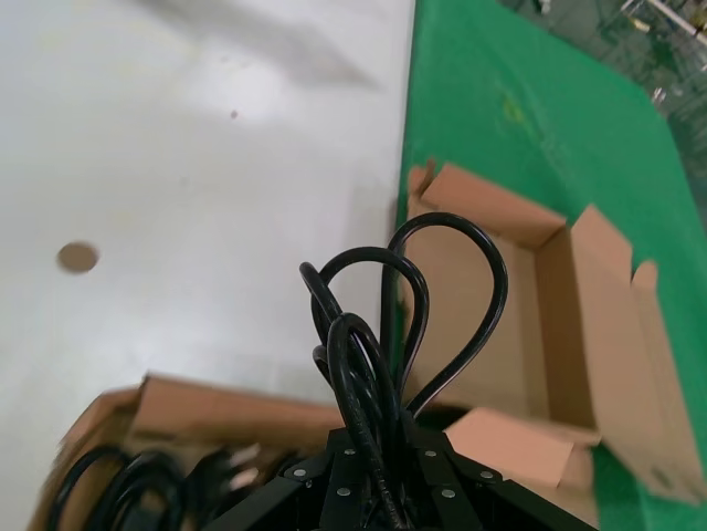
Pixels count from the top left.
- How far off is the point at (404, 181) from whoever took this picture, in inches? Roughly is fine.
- 19in.
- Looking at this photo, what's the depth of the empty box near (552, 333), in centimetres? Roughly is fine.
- 47cm.
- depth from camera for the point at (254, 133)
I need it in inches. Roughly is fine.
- 17in.
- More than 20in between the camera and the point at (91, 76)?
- Nope.
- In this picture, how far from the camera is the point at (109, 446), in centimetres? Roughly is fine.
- 26cm.
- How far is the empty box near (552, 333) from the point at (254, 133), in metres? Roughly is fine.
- 0.38m.
